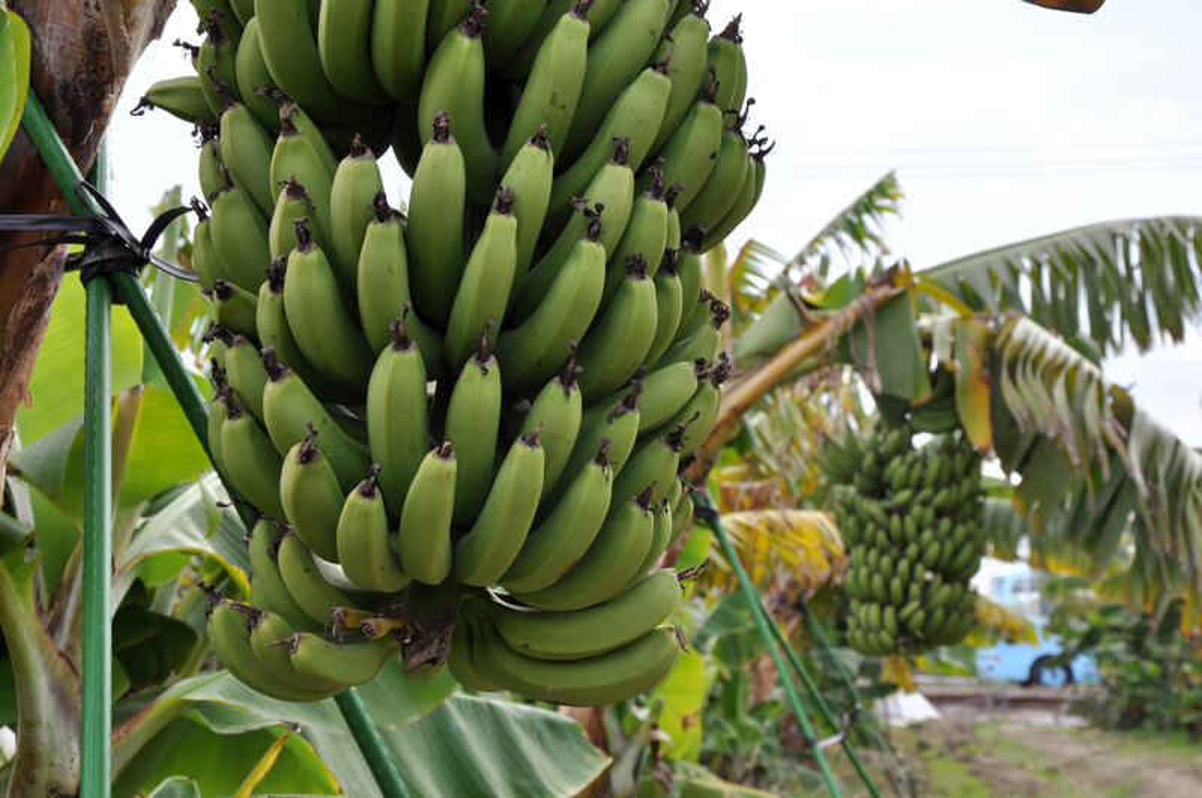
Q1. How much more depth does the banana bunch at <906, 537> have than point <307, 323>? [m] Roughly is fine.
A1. 2.7

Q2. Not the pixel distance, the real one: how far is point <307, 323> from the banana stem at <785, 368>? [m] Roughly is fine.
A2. 2.0

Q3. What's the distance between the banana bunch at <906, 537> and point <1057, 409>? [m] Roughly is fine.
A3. 1.1

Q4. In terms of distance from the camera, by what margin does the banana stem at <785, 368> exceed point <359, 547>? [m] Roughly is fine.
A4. 1.8

